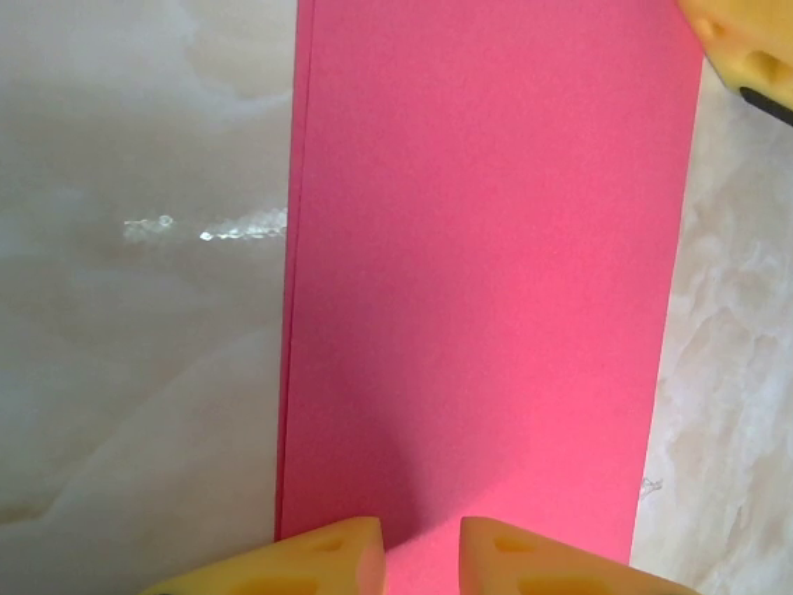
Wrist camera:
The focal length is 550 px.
the paper at [423, 538] offset from gripper (L/R): Right 0.1 centimetres
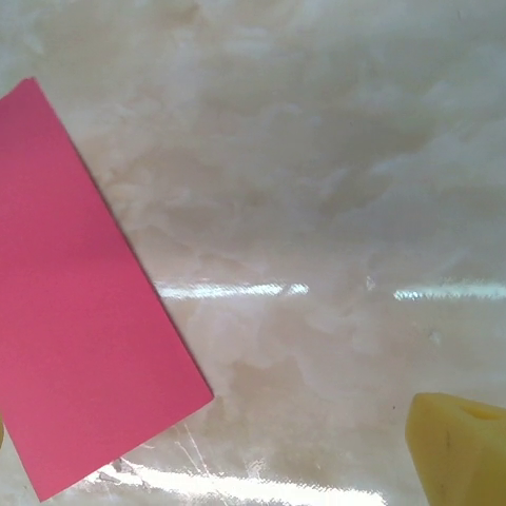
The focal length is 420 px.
the pink paper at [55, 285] offset from gripper (L/R): Left 7.4 centimetres
